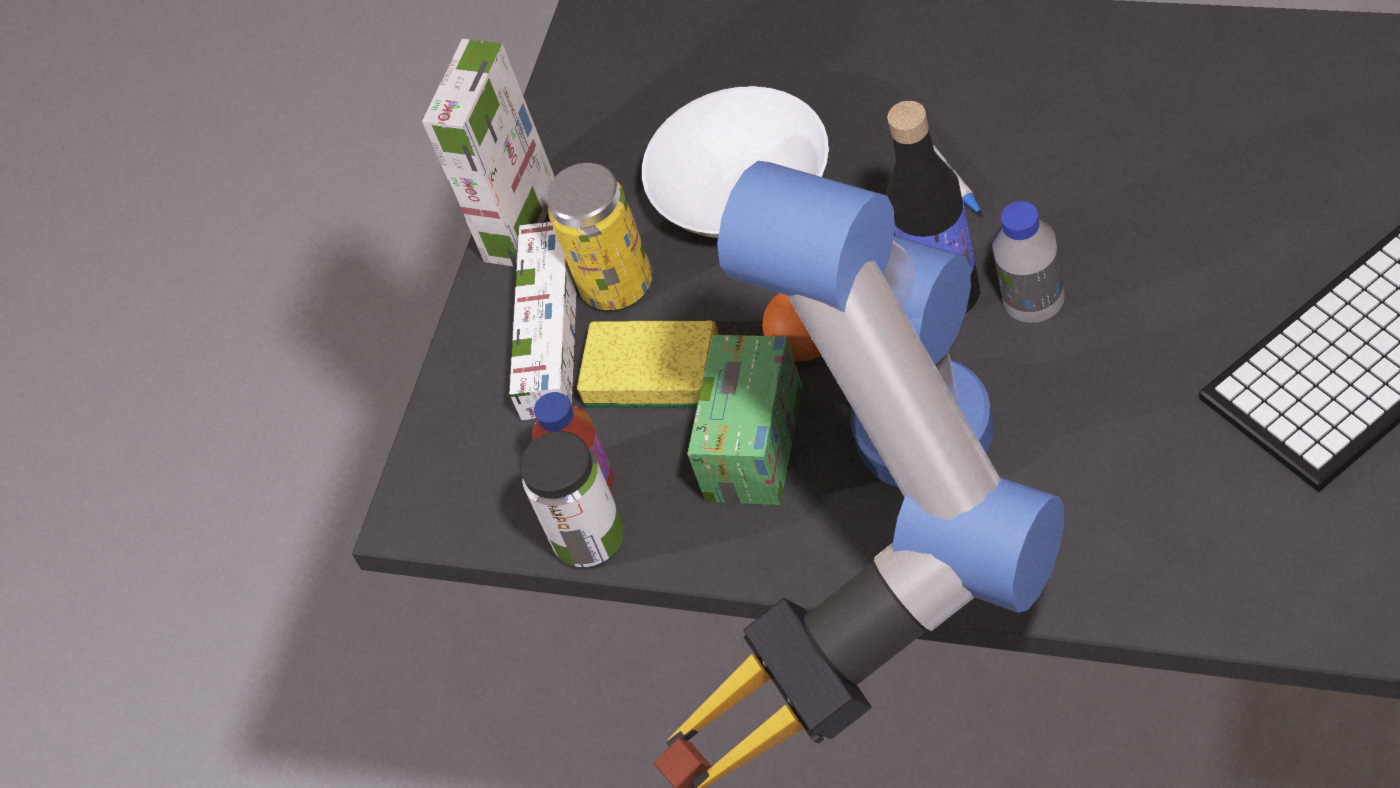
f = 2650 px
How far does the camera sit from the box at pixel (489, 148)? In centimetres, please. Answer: about 227 cm
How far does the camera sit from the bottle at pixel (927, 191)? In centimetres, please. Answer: about 212 cm
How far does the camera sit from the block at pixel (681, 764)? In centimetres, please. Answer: about 193 cm
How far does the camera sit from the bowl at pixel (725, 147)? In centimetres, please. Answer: about 239 cm
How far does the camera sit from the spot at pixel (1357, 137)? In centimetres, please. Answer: about 227 cm
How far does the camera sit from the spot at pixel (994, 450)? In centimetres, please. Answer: about 216 cm
